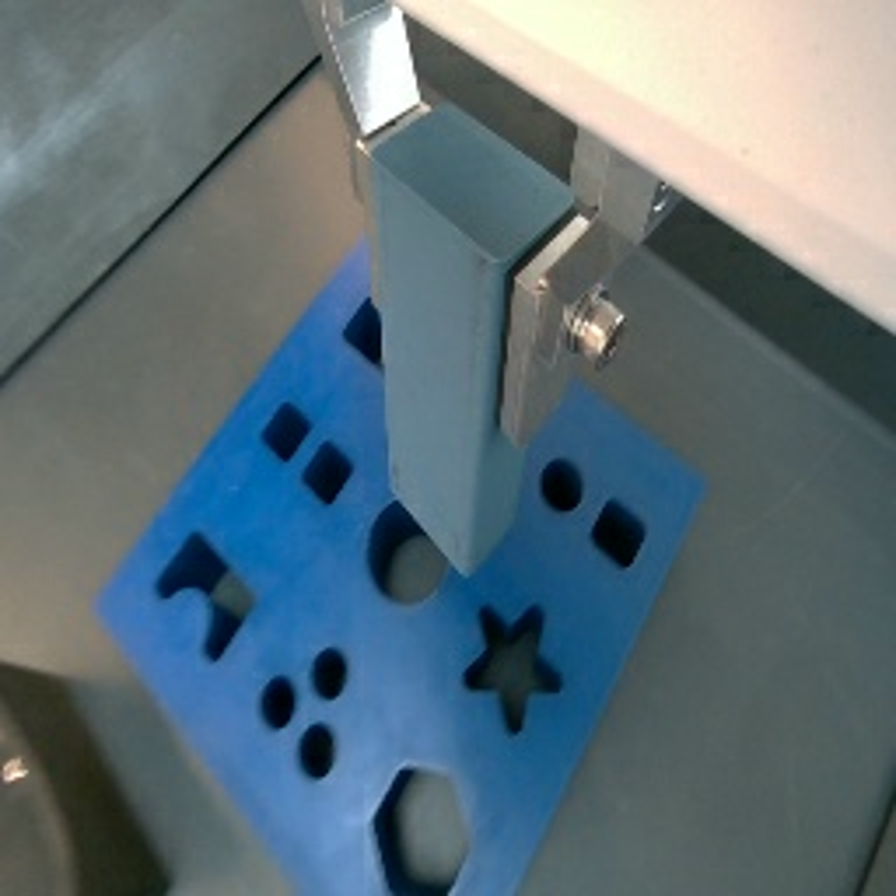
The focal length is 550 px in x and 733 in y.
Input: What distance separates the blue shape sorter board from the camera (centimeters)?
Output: 27.5
